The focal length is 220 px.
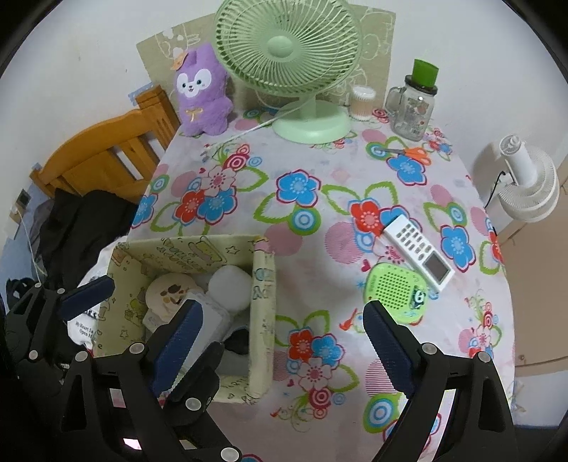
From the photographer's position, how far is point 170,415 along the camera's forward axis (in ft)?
0.200

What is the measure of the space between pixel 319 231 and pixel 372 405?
0.250 metres

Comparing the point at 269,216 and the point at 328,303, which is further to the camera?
the point at 269,216

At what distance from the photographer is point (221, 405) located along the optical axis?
0.213 m

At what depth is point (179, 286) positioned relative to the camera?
262mm

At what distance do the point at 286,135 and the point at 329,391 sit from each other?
44.5cm

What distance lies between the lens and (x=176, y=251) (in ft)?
0.739

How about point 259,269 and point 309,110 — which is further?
point 309,110

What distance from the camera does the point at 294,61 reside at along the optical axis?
0.221 meters

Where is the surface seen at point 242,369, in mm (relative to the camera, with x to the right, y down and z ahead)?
(-48, 151, 228)

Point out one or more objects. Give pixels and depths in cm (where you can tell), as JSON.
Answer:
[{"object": "white fan", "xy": [529, 181]}, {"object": "white remote", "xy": [419, 249], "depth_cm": 26.0}, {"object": "purple plush", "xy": [202, 92], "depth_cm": 36.0}, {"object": "glass mug jar", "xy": [414, 107]}, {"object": "pale yellow patterned storage box", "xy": [265, 320], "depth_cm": 17.6}, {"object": "green speaker-like gadget", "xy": [394, 288], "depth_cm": 25.3}]

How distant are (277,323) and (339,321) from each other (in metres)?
0.077

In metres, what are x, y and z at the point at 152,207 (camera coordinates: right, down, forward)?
(-0.255, -0.070, 0.371)

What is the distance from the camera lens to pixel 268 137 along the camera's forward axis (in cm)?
42.2

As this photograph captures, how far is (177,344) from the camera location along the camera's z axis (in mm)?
80

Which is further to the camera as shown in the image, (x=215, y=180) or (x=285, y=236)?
(x=215, y=180)

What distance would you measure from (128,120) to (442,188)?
78.3 centimetres

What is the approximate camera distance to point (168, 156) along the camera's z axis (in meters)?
0.438
